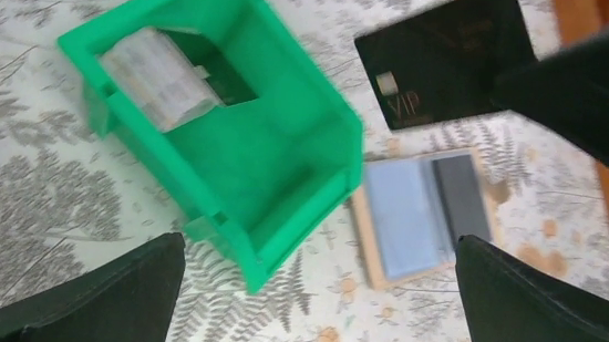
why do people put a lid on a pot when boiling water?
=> The lid traps heat and steam, so the water boils sooner.
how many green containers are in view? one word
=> One
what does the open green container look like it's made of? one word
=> Plastic
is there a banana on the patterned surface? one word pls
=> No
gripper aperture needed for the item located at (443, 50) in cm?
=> 5.0
